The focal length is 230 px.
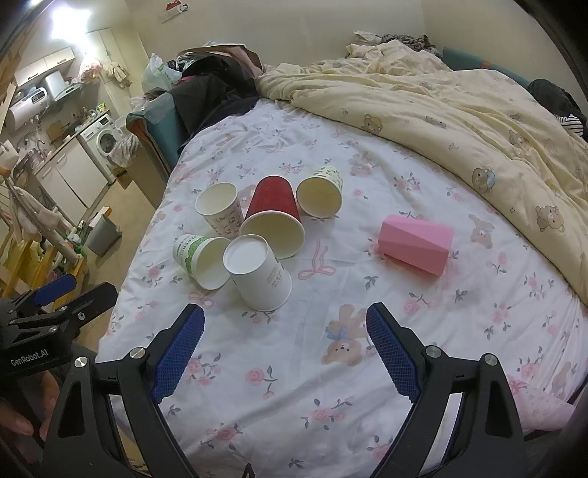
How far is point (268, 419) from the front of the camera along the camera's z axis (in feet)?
0.596

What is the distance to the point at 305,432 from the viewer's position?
6.46 inches

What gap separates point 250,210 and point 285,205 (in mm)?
47

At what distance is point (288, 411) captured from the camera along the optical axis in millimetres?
184

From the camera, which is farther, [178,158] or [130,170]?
[130,170]

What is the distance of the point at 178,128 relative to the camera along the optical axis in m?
0.592

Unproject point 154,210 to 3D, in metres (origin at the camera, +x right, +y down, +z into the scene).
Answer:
(-0.901, -0.235, 1.363)

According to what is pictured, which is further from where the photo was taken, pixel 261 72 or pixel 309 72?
pixel 261 72

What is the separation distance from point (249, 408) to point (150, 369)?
0.184 m

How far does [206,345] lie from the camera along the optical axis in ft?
0.843

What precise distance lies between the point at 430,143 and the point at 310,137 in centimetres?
29.4

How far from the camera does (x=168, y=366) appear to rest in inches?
2.81

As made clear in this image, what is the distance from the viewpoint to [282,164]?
47.7 centimetres

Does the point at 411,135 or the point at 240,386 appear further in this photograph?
the point at 411,135

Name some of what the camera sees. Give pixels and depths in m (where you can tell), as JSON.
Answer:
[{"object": "patterned cup", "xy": [221, 208], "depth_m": 0.319}, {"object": "rumpled cream bear-print duvet", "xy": [459, 110]}, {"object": "pink faceted cup", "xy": [415, 241], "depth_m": 0.238}, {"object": "dotted cup", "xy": [322, 191], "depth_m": 0.324}, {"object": "red cup", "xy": [274, 221], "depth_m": 0.281}]

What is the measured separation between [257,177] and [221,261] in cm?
22.3

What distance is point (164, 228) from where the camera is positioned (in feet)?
1.307

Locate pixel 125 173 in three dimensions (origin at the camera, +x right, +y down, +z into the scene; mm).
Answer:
(-824, -370, 914)
